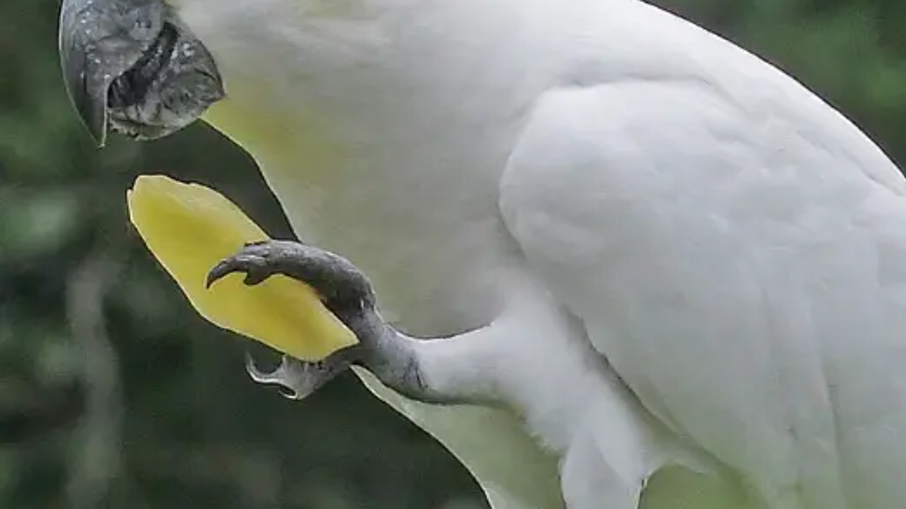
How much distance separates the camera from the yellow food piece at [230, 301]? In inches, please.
26.3 in
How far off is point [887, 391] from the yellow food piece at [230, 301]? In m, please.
0.186 m
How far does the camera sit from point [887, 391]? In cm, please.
72.5 cm
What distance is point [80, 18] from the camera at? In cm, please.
65.4 cm
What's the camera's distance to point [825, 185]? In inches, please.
28.7 in
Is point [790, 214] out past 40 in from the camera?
nope
